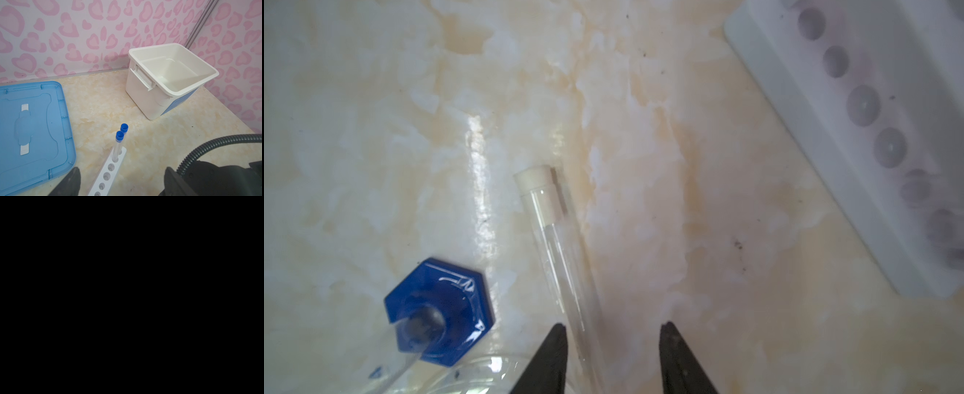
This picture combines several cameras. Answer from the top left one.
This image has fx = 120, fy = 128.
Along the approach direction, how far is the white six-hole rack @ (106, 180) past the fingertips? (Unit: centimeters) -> 11.7 centimeters
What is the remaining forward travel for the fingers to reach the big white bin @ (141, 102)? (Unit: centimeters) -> 36.6 centimeters
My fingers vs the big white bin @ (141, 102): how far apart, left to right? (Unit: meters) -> 0.085 meters to the right
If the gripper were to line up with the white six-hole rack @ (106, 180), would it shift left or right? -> left
